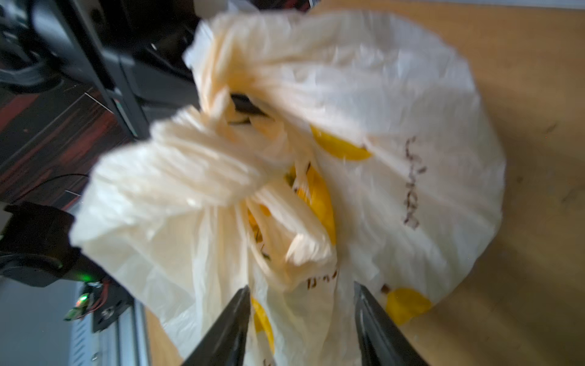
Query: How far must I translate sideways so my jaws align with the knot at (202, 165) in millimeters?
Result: 32 millimetres to the left
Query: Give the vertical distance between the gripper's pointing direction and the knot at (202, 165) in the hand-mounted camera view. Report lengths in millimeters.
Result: 62 millimetres up
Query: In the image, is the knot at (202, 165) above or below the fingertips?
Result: above
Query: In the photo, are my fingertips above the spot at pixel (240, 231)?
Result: no
